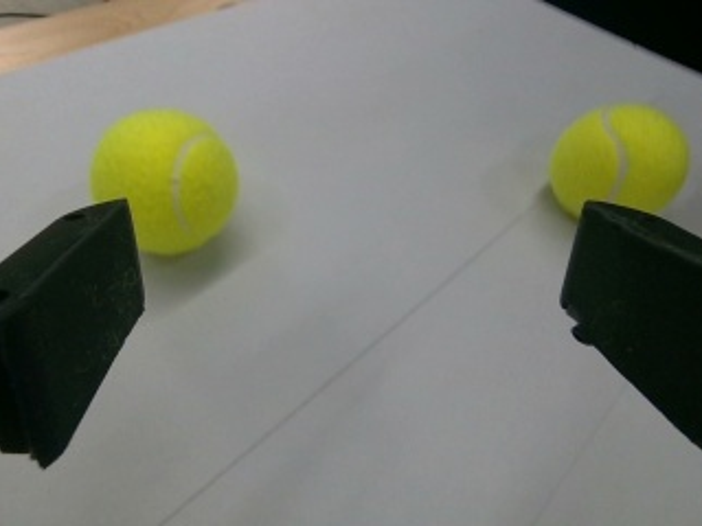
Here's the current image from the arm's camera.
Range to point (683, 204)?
Close to 321mm.
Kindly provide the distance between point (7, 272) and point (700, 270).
Just about 99mm.
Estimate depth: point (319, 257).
I'd say 245mm.
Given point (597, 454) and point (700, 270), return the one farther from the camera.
Point (597, 454), I'd say.
